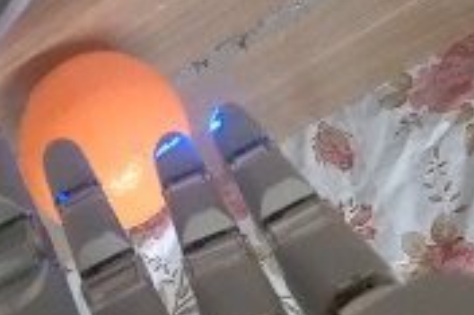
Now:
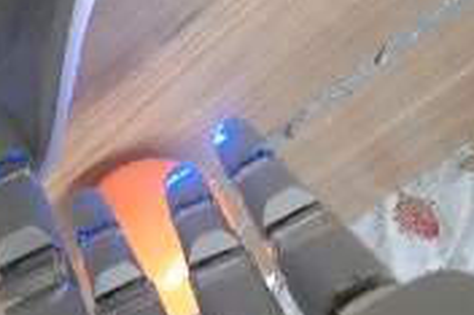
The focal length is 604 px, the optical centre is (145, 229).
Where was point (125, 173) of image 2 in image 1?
[74, 68]
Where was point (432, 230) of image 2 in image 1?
[347, 161]
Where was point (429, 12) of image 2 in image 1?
out of view
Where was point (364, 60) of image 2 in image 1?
out of view
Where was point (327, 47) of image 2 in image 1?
out of view
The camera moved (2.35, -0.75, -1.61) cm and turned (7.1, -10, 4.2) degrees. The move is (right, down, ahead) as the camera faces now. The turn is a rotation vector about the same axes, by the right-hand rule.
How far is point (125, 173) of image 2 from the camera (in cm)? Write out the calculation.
Same point in image 1: (74, 68)
Lens distortion: small, but non-square pixels can throw off triangulation
Depth ≈ 27.0 cm
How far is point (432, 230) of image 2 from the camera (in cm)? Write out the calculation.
Same point in image 1: (347, 161)
Lens distortion: small, but non-square pixels can throw off triangulation
Depth ≈ 52.4 cm
